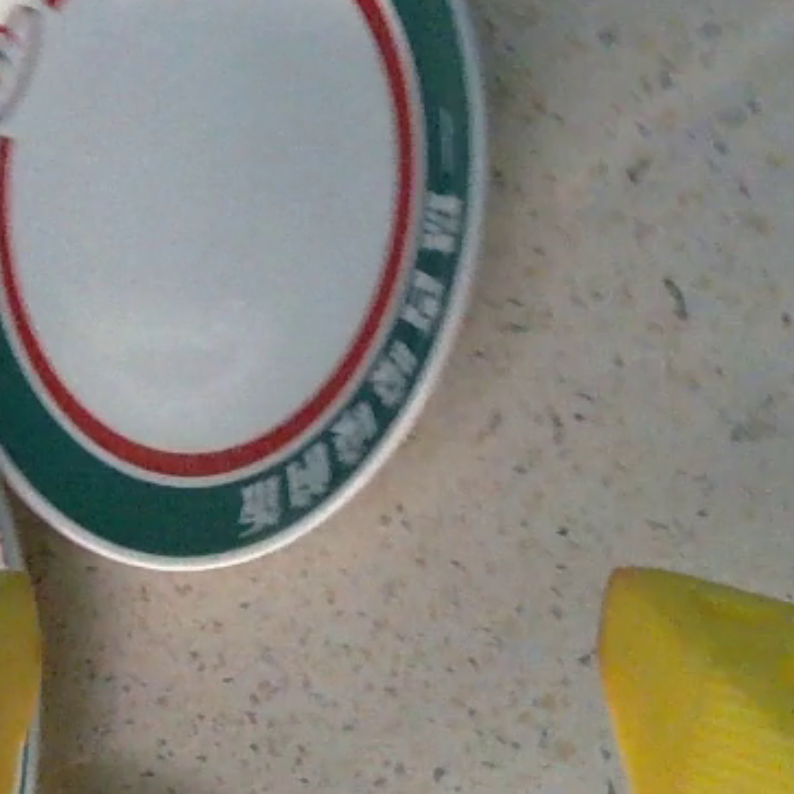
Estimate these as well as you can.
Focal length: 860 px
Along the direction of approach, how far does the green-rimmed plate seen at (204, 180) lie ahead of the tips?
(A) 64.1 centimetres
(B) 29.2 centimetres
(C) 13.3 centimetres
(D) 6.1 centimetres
C
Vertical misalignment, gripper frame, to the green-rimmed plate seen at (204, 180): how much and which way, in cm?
0.4 centimetres up
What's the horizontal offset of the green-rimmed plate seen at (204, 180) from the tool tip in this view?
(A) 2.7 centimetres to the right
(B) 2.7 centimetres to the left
B
